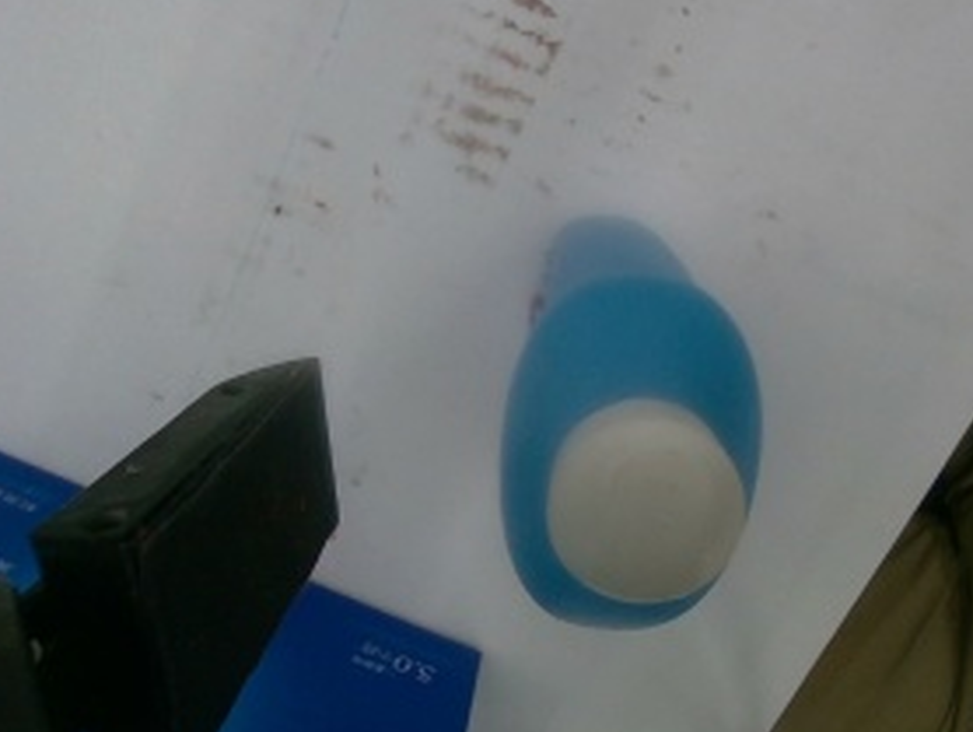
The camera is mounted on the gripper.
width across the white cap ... 3.1 centimeters.
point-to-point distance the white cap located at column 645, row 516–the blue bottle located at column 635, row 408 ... 2.0 centimeters.
